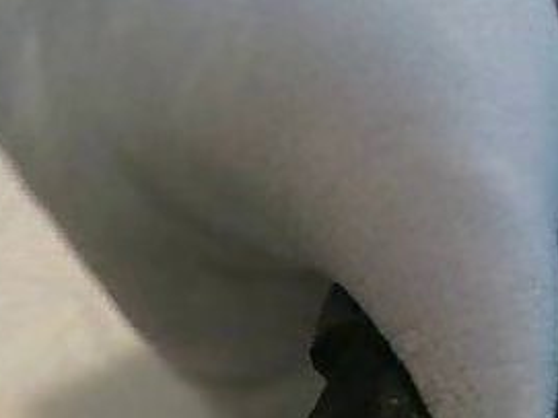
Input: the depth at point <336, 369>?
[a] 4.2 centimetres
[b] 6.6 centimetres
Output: b
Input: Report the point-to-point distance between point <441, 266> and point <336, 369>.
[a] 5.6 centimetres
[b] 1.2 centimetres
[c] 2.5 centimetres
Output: b
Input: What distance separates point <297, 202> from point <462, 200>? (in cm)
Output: 1.7 centimetres
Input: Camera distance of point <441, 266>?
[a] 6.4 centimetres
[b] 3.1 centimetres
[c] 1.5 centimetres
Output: a
